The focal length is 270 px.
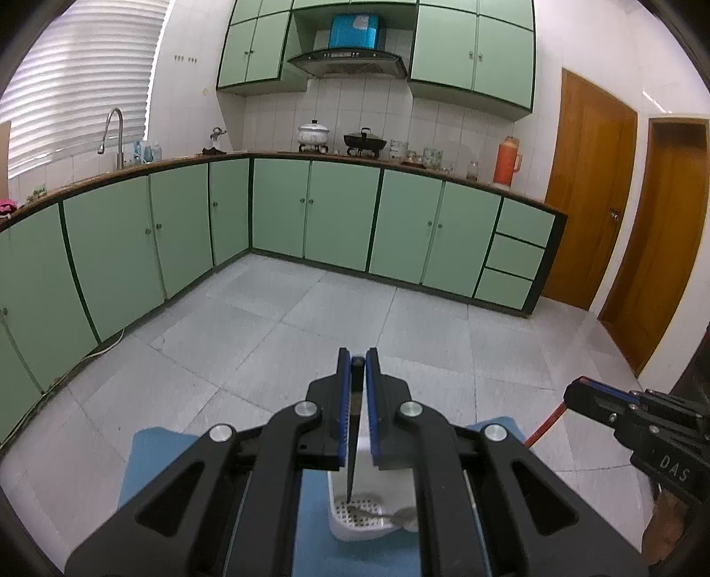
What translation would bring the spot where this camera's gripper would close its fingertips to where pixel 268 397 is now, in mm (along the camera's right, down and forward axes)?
(-332, 364, 807)

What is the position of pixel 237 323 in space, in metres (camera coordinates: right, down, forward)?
(-0.606, 0.163, 1.286)

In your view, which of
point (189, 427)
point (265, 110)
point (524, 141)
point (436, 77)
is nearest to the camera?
point (189, 427)

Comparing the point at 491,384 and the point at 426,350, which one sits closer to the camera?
the point at 491,384

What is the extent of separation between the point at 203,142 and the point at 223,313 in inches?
58.60

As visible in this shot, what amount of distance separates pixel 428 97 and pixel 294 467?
2.206 metres

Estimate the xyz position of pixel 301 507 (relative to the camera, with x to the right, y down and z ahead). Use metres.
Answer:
(-0.061, 0.241, 0.230)

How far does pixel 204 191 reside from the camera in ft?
4.472

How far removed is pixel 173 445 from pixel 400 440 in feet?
1.151

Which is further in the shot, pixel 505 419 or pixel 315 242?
pixel 315 242

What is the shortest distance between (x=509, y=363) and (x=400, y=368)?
0.619 m

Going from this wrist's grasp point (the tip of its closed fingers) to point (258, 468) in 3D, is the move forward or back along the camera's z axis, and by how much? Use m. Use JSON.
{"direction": "back", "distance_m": 0.074}

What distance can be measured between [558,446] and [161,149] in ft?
9.307

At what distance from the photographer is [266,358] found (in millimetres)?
1111

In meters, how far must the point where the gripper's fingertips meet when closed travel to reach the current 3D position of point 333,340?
1.177

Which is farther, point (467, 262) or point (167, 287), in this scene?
point (467, 262)

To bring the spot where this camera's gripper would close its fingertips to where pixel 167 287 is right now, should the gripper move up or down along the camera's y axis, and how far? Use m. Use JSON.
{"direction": "up", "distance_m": 0.053}

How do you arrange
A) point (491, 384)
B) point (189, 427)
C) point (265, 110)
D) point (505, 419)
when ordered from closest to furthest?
point (505, 419)
point (189, 427)
point (491, 384)
point (265, 110)

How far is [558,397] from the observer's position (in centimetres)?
102.3

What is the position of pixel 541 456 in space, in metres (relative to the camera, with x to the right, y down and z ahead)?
(0.735, 0.661, 0.748)

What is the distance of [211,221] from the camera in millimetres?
1506

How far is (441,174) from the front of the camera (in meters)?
1.429

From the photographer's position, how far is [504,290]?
1.620 metres

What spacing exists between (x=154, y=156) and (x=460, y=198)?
2.007 metres

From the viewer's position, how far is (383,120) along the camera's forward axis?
183.1 cm

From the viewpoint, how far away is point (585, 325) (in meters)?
1.707

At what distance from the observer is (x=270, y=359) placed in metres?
1.109
